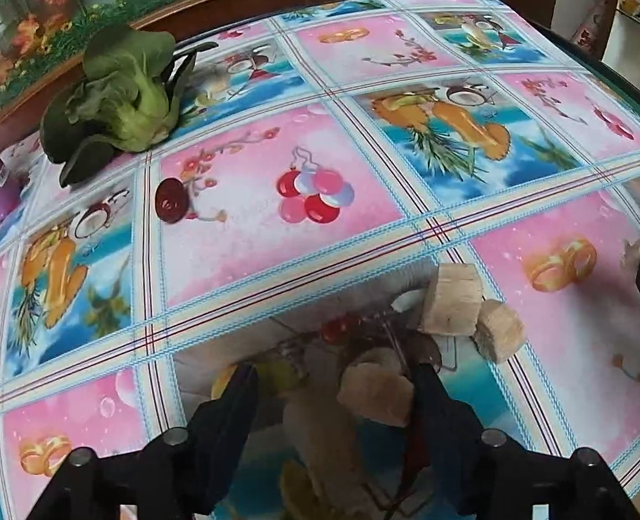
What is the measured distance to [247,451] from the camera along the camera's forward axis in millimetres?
112

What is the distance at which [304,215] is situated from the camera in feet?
0.556

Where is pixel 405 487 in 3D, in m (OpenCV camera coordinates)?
(0.030, 0.080, 0.098)

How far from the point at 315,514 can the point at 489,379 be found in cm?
8.4

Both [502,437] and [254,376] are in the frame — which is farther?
[254,376]

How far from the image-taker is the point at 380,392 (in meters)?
0.103

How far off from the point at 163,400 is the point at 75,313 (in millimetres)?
85

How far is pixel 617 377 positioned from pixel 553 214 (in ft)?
0.307

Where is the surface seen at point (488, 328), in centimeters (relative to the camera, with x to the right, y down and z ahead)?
(5.9, 2.3, 10.7)

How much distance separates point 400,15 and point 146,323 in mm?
394

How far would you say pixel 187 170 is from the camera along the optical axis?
0.675 ft

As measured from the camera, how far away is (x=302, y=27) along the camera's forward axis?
307mm

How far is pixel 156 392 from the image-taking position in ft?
0.420

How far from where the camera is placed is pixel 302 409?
0.389 ft

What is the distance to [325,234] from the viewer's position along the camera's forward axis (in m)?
0.161

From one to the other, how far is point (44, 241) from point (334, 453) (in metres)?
0.251

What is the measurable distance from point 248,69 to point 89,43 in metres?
0.155

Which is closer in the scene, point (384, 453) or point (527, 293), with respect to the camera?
point (384, 453)

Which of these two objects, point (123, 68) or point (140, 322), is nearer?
point (140, 322)

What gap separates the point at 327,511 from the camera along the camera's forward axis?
0.097 m

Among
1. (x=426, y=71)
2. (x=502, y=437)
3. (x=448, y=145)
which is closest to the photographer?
(x=502, y=437)

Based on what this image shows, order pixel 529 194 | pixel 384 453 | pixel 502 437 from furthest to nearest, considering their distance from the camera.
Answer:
pixel 529 194, pixel 384 453, pixel 502 437

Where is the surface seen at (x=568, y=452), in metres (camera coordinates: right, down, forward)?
(0.099, 0.074, 0.092)
